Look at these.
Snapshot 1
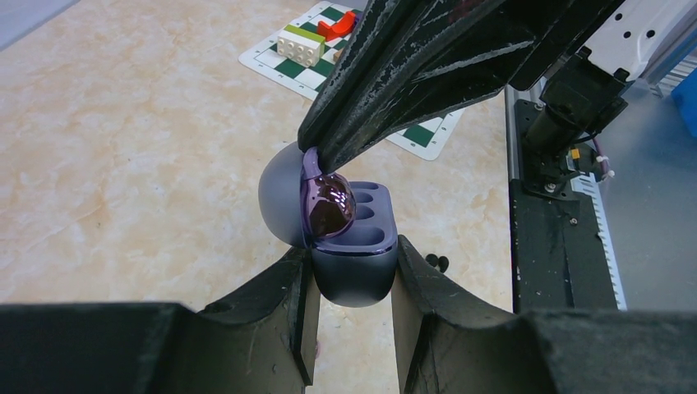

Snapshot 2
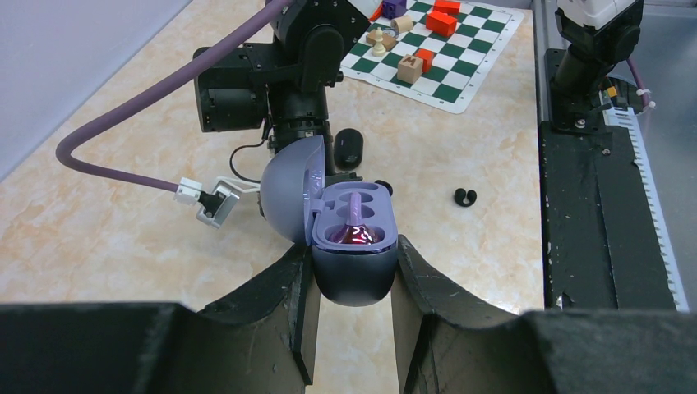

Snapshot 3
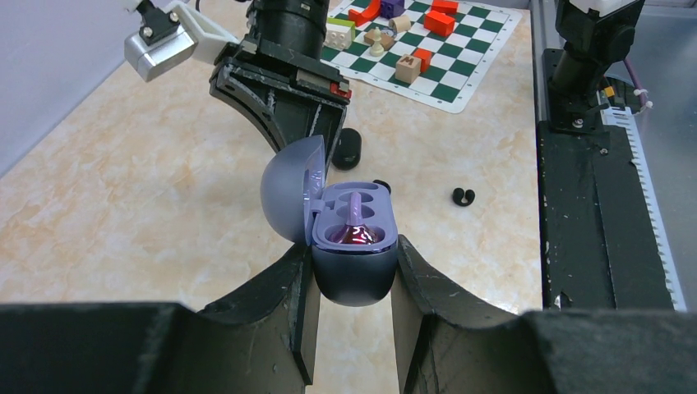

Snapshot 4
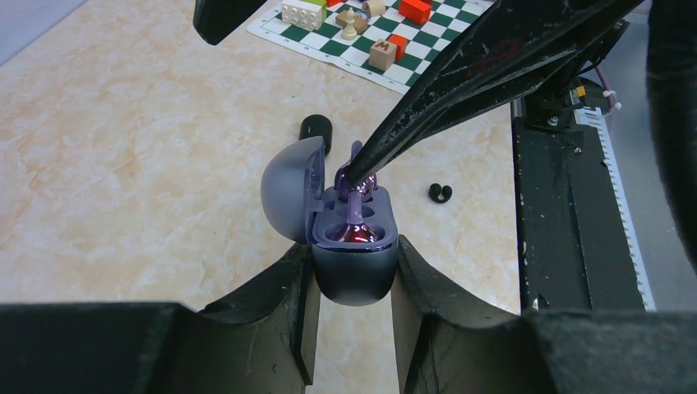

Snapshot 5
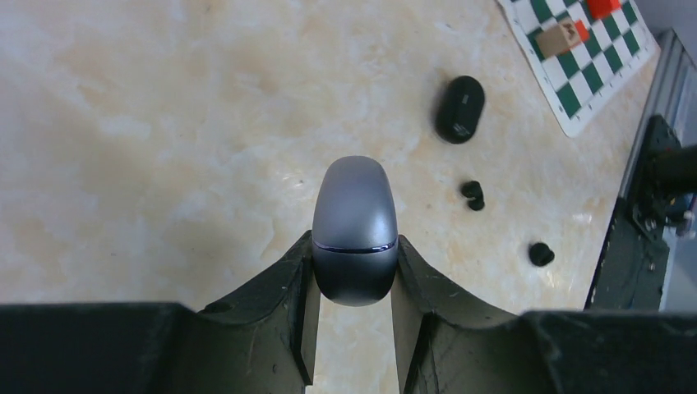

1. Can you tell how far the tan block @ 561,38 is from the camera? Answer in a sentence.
From the lens, the tan block @ 561,38 is about 38.6 cm away.
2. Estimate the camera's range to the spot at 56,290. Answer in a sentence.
Relative to the camera, the spot at 56,290 sits at a depth of 17.6 cm.
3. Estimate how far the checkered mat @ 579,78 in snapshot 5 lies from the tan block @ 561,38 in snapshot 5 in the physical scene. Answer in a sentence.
Going straight from the tan block @ 561,38 in snapshot 5 to the checkered mat @ 579,78 in snapshot 5 covers 8.1 cm.
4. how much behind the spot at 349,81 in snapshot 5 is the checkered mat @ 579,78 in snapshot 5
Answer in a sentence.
Seen from the camera, the checkered mat @ 579,78 in snapshot 5 lies further off than the spot at 349,81 in snapshot 5 by about 16.2 cm.
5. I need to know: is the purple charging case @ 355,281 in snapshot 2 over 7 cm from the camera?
yep
